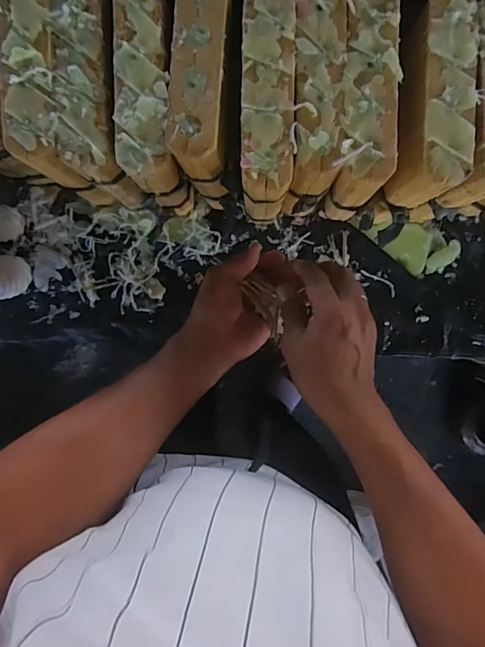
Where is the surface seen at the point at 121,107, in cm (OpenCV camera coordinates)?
(-10.2, -18.3, 37.5)

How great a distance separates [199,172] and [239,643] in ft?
1.191

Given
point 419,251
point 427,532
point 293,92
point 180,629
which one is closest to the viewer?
point 180,629

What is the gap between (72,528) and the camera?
350 mm

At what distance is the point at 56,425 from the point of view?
0.374 metres

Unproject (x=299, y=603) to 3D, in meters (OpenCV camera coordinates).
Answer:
(0.031, 0.150, 0.233)

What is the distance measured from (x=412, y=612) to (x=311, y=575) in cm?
17.0

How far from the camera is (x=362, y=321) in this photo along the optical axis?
378 mm

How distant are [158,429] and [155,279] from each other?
0.820ft

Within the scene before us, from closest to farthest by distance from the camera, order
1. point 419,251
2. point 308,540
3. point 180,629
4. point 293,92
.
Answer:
point 180,629 → point 308,540 → point 293,92 → point 419,251

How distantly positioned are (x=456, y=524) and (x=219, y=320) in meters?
0.271

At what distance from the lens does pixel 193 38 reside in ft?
1.212

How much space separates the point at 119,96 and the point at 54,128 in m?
0.062

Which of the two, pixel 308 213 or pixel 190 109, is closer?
pixel 190 109

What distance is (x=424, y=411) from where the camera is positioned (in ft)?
4.565

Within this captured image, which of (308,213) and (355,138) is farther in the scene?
(308,213)

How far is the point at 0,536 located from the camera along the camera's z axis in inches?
12.69

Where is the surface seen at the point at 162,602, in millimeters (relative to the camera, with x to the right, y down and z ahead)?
(-42, 147, 233)

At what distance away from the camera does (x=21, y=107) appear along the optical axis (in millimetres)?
377

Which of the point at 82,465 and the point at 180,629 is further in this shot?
the point at 82,465

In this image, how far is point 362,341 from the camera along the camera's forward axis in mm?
379

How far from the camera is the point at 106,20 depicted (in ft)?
1.226

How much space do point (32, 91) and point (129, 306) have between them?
0.914 ft
